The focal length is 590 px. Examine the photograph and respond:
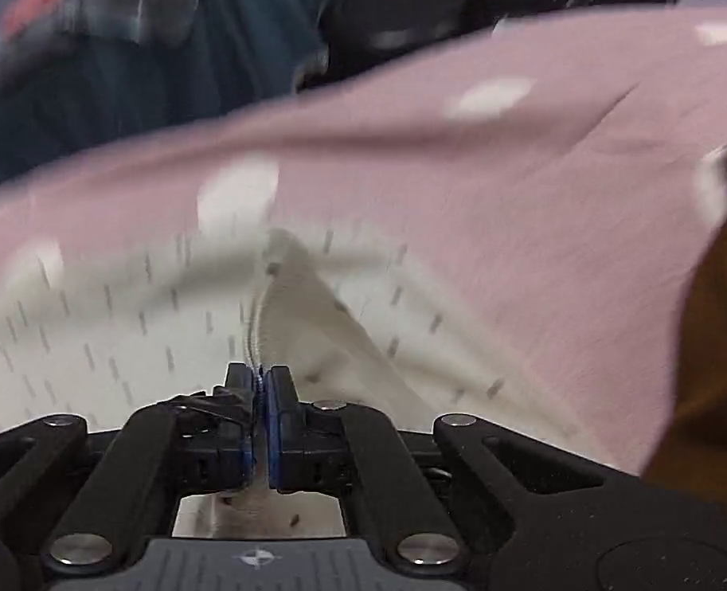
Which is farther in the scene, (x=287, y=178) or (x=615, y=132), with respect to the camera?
(x=287, y=178)

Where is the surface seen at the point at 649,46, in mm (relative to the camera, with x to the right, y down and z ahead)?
(207, -163, 354)

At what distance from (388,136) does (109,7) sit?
0.575 m

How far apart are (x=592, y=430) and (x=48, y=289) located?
1.363 ft

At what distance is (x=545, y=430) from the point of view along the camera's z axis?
26.6 cm

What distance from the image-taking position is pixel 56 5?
71.6cm

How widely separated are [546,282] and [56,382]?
33.2 centimetres

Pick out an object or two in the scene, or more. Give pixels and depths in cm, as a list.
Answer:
- sheet (537,222): 32.0 cm

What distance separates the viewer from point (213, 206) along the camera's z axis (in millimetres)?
442

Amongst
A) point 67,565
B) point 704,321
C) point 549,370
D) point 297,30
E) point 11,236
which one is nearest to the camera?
point 67,565

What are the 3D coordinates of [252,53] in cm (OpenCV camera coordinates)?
(-16.9, -38.4, 87.8)

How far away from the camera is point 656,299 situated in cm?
26.0

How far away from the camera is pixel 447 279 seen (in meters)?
0.332

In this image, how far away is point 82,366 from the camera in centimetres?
38.5

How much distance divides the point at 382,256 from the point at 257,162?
0.508 ft

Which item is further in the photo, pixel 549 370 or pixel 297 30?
pixel 297 30

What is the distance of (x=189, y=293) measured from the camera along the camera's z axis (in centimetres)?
38.7

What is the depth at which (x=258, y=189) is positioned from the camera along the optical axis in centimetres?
43.0
